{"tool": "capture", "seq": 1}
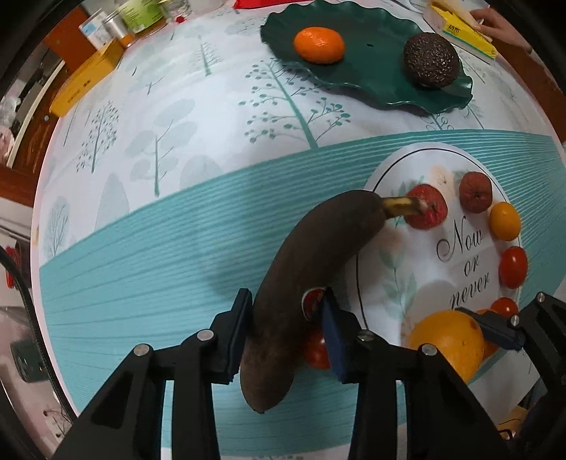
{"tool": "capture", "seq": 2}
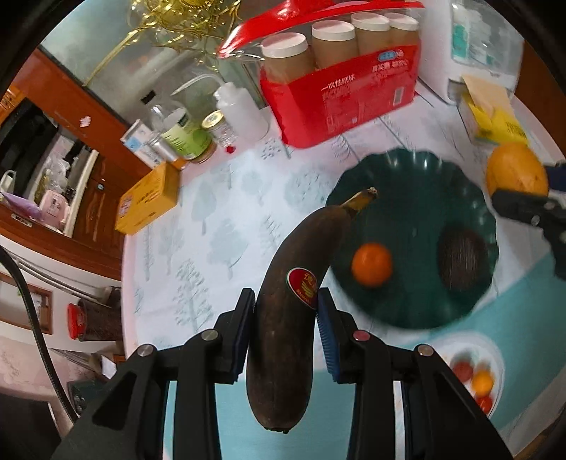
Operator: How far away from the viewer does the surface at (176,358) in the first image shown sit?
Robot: Roughly 62 mm.
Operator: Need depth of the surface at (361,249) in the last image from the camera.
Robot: Somewhere near 225 mm.
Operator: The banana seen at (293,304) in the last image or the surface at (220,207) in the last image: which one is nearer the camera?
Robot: Looks like the banana seen at (293,304) in the last image.
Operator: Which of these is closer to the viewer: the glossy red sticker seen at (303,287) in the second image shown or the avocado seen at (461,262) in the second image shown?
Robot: The glossy red sticker is closer.
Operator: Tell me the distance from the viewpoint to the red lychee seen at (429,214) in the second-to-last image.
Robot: Close to 112 mm.
